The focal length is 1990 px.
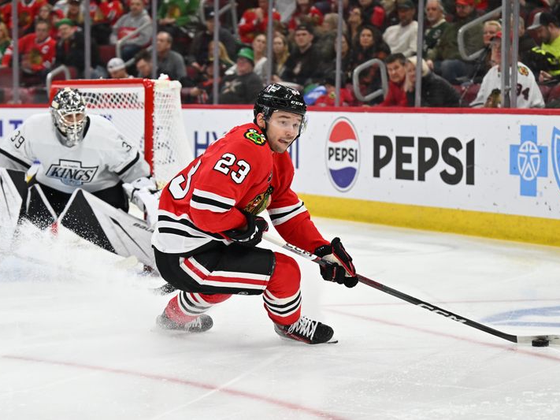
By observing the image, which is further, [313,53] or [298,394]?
[313,53]

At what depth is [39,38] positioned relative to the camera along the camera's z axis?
55.4 ft

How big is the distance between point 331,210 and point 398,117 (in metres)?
1.28

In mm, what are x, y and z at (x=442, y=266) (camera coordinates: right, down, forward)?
(797, 278, 9756)

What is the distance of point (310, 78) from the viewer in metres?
14.4

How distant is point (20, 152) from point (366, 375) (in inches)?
167

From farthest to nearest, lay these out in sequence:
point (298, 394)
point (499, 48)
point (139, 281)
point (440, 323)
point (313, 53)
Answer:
1. point (313, 53)
2. point (499, 48)
3. point (139, 281)
4. point (440, 323)
5. point (298, 394)

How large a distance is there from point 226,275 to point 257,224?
0.59ft

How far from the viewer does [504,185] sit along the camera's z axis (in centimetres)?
1147

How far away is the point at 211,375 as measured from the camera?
18.1 ft

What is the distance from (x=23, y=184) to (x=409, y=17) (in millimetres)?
4281

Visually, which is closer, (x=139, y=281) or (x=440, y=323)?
(x=440, y=323)

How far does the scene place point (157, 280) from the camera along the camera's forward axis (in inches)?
345

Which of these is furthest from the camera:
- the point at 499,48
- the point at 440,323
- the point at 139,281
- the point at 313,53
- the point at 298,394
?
the point at 313,53

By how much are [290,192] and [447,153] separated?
5.82 metres

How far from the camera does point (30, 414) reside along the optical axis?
15.5 feet

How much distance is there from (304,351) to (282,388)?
0.91 metres

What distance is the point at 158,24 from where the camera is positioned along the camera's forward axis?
16.1 meters

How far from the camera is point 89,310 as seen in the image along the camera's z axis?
749cm

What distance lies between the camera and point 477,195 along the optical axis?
1181 centimetres

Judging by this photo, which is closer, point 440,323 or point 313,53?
point 440,323

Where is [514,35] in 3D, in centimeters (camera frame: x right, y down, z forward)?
(135, -100, 1141)

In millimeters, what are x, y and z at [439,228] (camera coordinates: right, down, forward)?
(986, 112, 12320)
